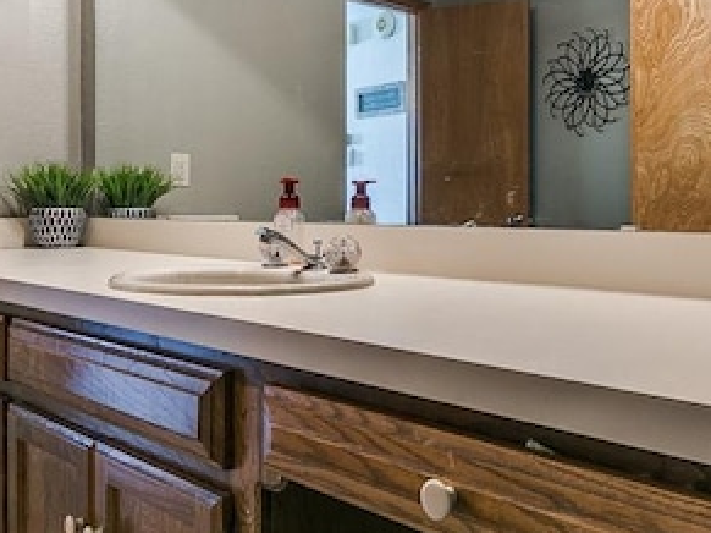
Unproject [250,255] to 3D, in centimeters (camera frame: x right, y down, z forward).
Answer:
(-22, -3, 191)

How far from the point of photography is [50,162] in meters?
2.52

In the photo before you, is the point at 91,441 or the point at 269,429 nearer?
the point at 269,429

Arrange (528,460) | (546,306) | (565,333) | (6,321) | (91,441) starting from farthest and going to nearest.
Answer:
(6,321)
(91,441)
(546,306)
(565,333)
(528,460)

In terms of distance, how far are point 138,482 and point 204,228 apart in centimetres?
94

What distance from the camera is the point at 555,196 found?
1.32 meters

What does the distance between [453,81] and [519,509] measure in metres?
0.98

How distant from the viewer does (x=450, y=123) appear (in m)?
1.52

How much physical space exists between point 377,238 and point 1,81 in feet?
4.44

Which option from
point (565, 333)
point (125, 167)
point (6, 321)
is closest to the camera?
point (565, 333)

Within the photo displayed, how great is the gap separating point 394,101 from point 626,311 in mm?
802

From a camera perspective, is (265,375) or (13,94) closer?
(265,375)

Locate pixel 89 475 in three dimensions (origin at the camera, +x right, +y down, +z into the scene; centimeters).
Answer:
(-36, 28, 128)

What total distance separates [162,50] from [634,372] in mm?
1936

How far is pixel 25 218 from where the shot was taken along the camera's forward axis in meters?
2.47

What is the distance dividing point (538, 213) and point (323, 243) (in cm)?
45

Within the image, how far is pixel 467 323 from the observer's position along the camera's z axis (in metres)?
0.91

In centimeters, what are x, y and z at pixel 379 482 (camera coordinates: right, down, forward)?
(3, 20, 82)

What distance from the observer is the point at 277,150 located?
75.7 inches

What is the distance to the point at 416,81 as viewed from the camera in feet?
5.27

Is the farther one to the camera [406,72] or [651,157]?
[406,72]

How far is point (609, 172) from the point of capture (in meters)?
1.25

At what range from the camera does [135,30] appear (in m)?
2.39
